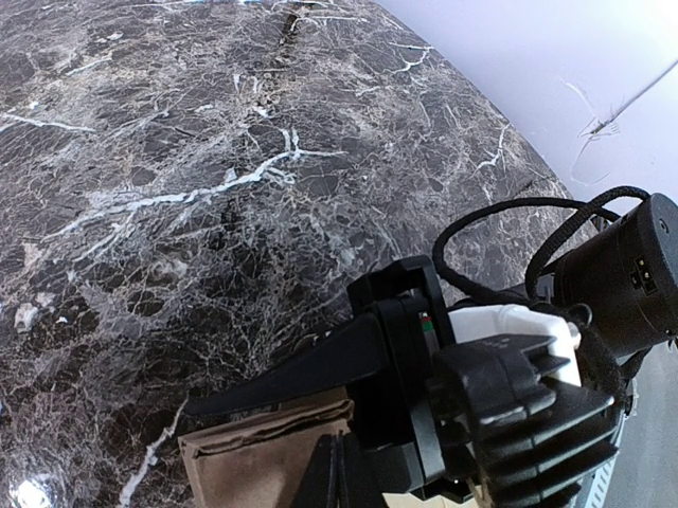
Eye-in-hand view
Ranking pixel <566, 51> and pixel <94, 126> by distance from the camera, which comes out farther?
Pixel <566, 51>.

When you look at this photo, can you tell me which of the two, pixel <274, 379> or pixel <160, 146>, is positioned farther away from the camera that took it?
Pixel <160, 146>.

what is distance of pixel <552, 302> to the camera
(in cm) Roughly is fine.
14cm.

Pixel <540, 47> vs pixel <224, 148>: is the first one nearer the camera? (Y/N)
N.

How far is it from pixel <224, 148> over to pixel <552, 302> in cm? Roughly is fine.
22cm.

